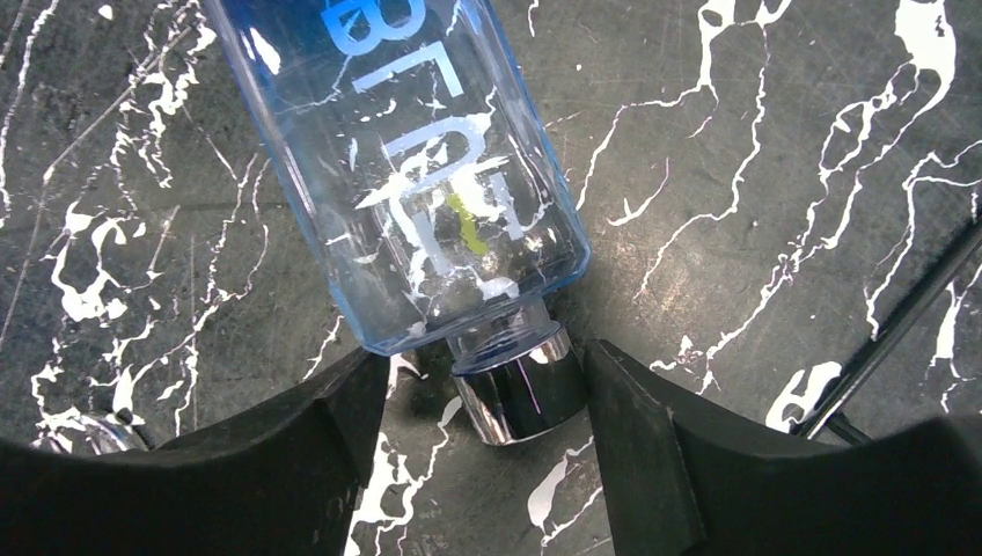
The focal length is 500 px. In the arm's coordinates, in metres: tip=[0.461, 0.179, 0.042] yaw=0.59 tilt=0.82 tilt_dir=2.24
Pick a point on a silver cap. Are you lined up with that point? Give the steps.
Silver cap: at (522, 396)
Where the gripper would land if lowered vertically: (465, 342)
Error right in the image: about 0.017 m
Error up in the image: about -0.010 m
Image right, in the arm's axes = (cos(yaw), sin(yaw)) = (cos(0.59), sin(0.59)) = (0.831, 0.556)
Image up, in the arm's axes = (-sin(yaw), cos(yaw)) = (-0.556, 0.831)
Move = error right * image right + error up * image up = 0.017 * (0.831, 0.556) + (-0.010) * (-0.556, 0.831) = (0.020, 0.001) m
Target = tip + move = (0.461, 0.179) + (0.020, 0.001) = (0.481, 0.180) m
Length of the move = sqrt(0.020^2 + 0.001^2) = 0.02002 m
Lined up (within 0.02 m)? 0.02002 >= 0.02, so no
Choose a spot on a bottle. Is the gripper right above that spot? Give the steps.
Bottle: at (413, 176)
Where the gripper would land if lowered vertically: (465, 342)
Error right in the image: about -0.011 m
Error up in the image: about 0.046 m
Image right, in the arm's axes = (cos(yaw), sin(yaw)) = (cos(0.59), sin(0.59)) = (0.831, 0.556)
Image up, in the arm's axes = (-sin(yaw), cos(yaw)) = (-0.556, 0.831)
Move = error right * image right + error up * image up = -0.011 * (0.831, 0.556) + 0.046 * (-0.556, 0.831) = (-0.035, 0.032) m
Target = tip + move = (0.461, 0.179) + (-0.035, 0.032) = (0.426, 0.211) m
Length of the move = sqrt((-0.035)^2 + 0.032^2) = 0.047 m
Lined up (within 0.02 m)? 0.047 >= 0.02, so no
